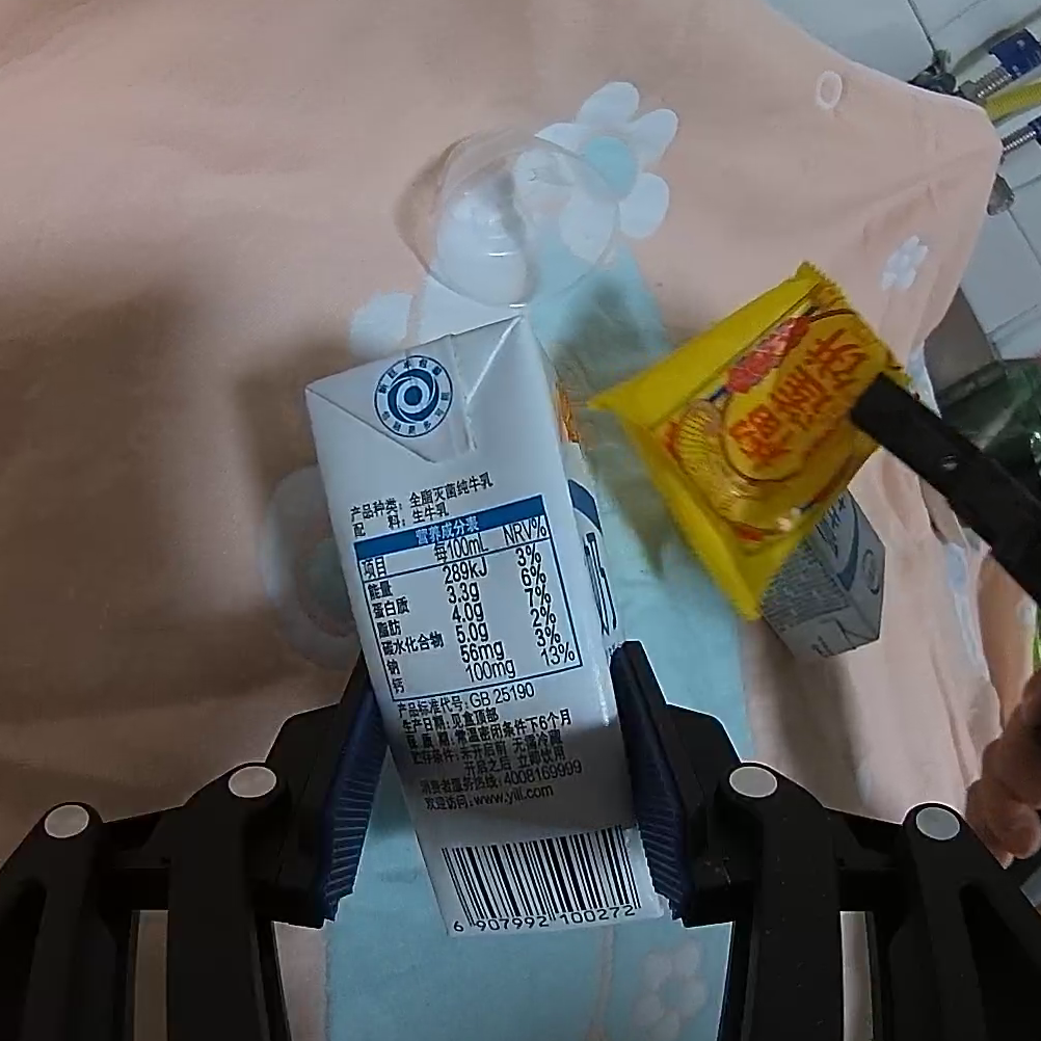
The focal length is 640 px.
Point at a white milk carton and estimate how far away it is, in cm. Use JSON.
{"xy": [472, 626], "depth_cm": 9.5}
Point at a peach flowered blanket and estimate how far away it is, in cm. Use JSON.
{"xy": [82, 138], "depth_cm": 13.3}
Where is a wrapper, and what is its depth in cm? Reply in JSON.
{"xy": [757, 439], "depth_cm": 18.7}
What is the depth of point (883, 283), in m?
0.369
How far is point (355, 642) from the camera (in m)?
0.150
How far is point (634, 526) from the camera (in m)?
0.226
